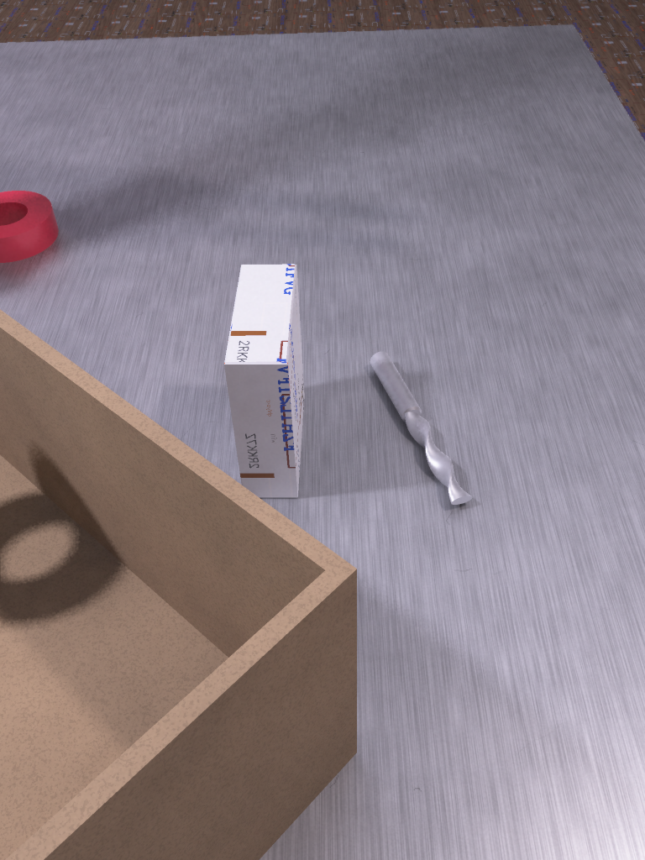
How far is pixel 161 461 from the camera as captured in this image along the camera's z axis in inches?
11.15

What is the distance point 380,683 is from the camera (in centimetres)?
34.5

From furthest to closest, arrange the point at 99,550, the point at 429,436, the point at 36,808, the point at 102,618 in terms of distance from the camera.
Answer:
the point at 429,436 → the point at 99,550 → the point at 102,618 → the point at 36,808

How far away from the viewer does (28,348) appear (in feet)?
1.037

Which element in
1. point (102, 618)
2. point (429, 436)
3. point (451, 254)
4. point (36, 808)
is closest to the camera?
point (36, 808)

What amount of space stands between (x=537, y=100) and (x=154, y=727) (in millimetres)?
683

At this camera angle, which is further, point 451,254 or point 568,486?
point 451,254

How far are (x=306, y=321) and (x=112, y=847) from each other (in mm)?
358

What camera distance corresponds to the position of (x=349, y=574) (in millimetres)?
239

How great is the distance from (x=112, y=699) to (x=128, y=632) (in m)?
0.031

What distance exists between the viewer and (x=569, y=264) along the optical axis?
556 millimetres

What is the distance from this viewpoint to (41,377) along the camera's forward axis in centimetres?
32.4

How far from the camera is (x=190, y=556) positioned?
316 millimetres

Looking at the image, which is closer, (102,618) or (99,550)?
(102,618)

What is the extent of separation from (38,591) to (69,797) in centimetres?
9.8

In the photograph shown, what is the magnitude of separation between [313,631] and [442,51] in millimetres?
735

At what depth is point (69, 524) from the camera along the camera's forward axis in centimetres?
40.5

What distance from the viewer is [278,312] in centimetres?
38.0

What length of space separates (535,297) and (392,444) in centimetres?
16.1

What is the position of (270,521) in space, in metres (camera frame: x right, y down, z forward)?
(-0.016, 0.028, 0.253)

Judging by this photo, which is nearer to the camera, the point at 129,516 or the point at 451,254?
the point at 129,516

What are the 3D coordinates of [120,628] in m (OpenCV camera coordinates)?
(-0.088, 0.086, 0.363)

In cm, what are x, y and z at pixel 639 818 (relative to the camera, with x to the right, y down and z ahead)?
(11.5, 14.1, 30.4)
